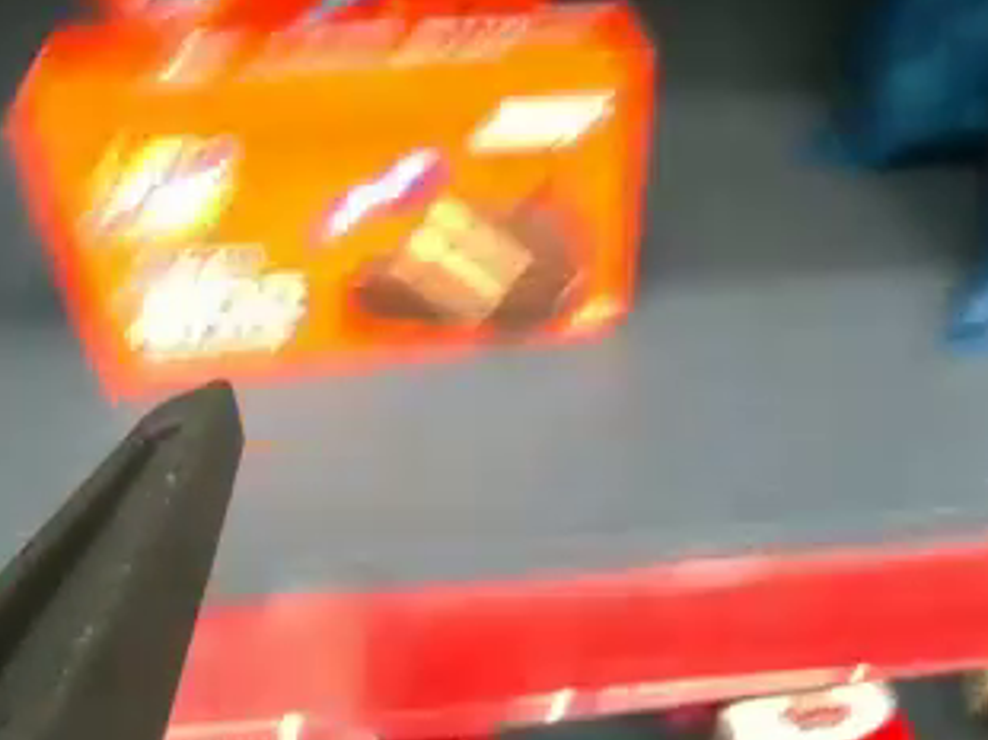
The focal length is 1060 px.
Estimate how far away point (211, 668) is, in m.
0.30
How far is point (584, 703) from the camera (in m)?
0.33
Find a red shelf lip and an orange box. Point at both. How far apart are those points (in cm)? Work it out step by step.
Red shelf lip: pixel (454, 658), depth ≈ 31.2 cm
Orange box: pixel (339, 192), depth ≈ 33.8 cm
Difference across the image ≈ 15.0 cm
Depth difference = 33.8 - 31.2 = 2.6 cm
Distance = √(difference across the image² + depth difference²) = √(15.0² + 2.6²) = 15.2 cm
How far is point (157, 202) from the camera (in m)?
0.33
